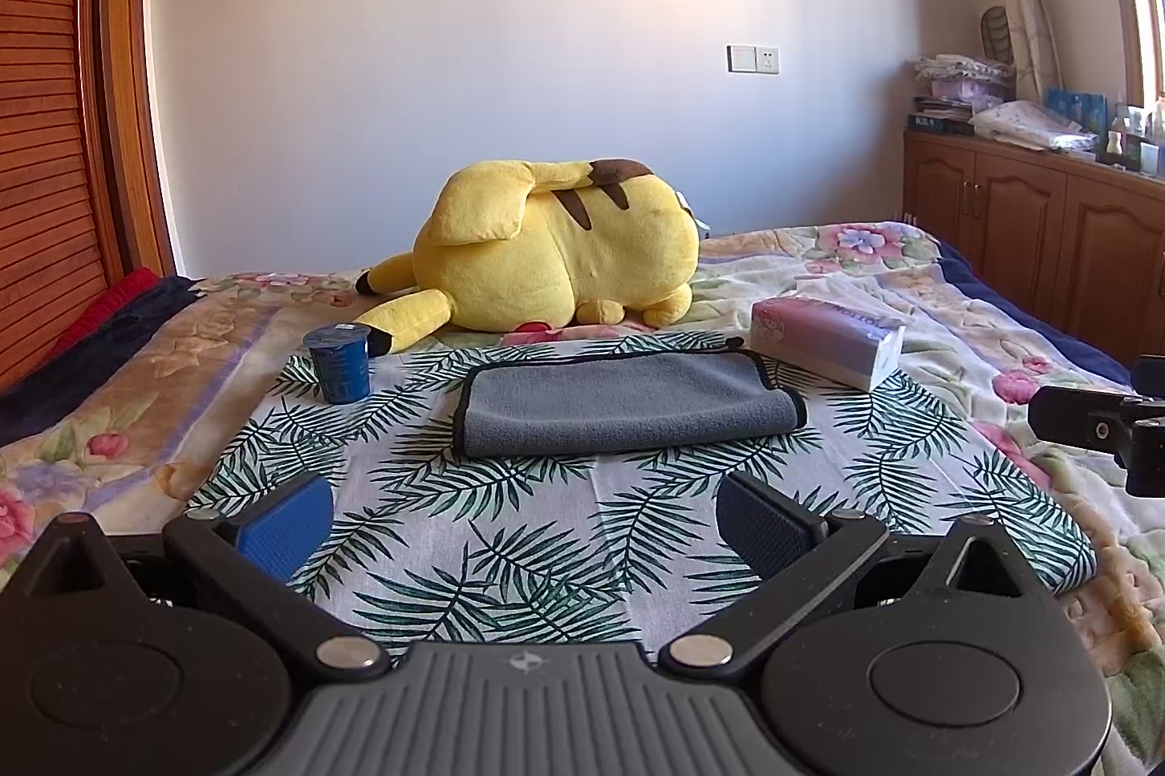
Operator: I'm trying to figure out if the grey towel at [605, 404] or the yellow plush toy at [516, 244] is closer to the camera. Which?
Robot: The grey towel
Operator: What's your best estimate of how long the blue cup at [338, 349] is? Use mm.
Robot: 78 millimetres
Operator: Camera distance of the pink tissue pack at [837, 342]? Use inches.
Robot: 21.0 inches
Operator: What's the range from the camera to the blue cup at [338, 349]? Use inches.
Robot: 21.3 inches
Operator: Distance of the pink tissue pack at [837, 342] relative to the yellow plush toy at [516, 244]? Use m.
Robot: 0.393 metres
